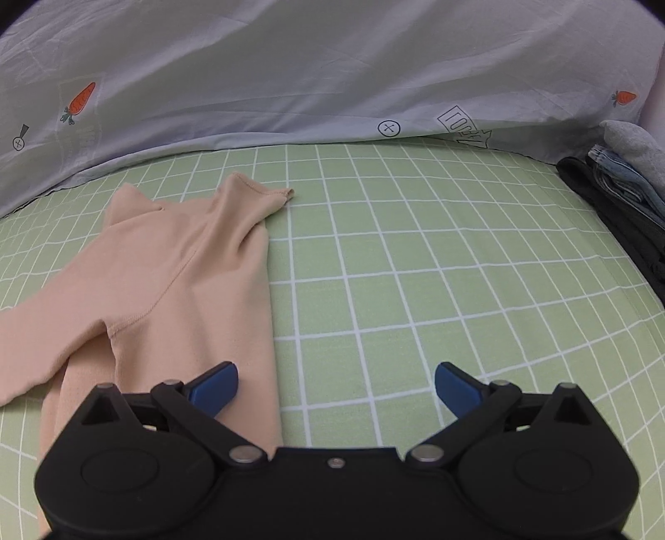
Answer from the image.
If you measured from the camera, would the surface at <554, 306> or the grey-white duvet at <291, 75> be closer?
the surface at <554, 306>
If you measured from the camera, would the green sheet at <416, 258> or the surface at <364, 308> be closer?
the surface at <364, 308>
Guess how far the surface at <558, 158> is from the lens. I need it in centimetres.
41.1 centimetres
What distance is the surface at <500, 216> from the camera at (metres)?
0.298 metres
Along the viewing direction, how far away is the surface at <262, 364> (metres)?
0.170 metres
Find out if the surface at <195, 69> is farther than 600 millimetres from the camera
no
